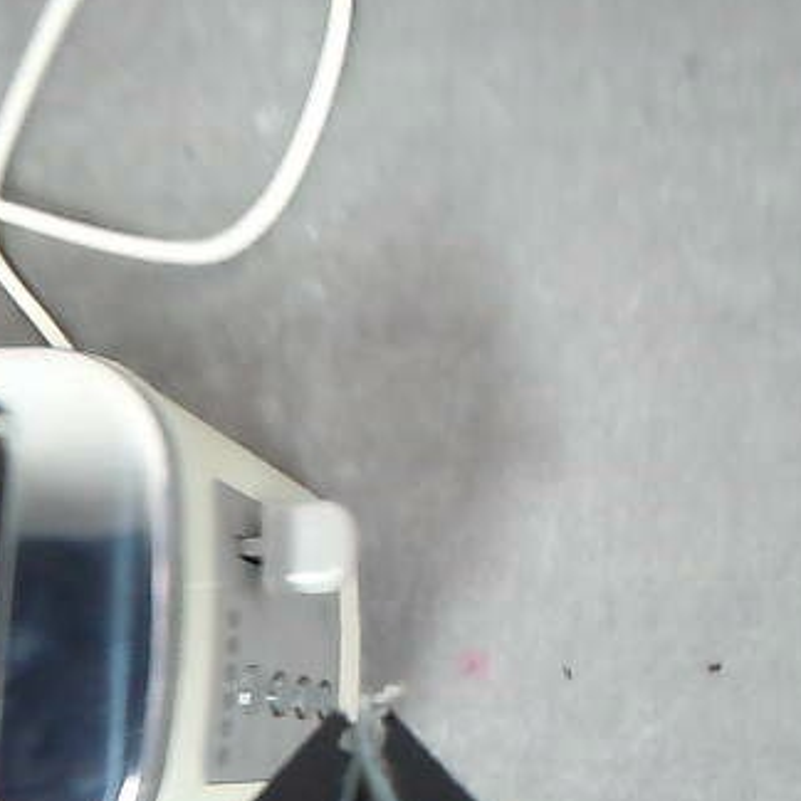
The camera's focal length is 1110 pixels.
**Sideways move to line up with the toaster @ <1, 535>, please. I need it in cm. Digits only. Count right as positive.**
-10.1

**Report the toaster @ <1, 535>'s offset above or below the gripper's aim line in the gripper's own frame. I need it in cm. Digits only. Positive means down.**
3.9

